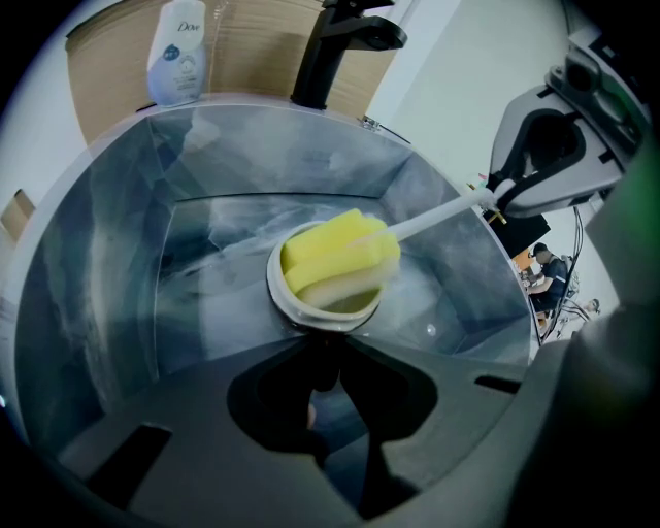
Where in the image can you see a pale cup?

(x=310, y=312)

